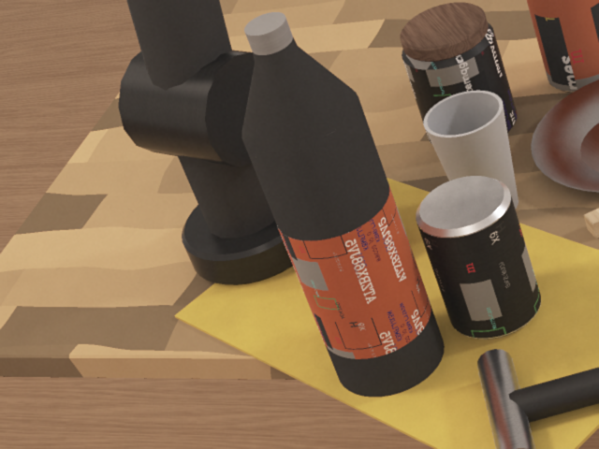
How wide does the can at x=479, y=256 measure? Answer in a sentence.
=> The estimated width of the can at x=479, y=256 is 0.07 metres.
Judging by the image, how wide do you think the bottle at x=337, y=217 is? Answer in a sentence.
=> To fit around the bottle at x=337, y=217, the fingers should spread 0.09 metres.
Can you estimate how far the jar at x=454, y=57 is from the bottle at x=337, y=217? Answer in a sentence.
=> The distance from the bottle at x=337, y=217 to the jar at x=454, y=57 is 0.33 metres.
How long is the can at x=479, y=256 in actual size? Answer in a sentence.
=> The length of the can at x=479, y=256 is about 0.13 metres.
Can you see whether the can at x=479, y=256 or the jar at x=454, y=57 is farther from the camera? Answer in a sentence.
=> Comparing how far the can at x=479, y=256 and the jar at x=454, y=57 are from the camera, the farther is the jar.
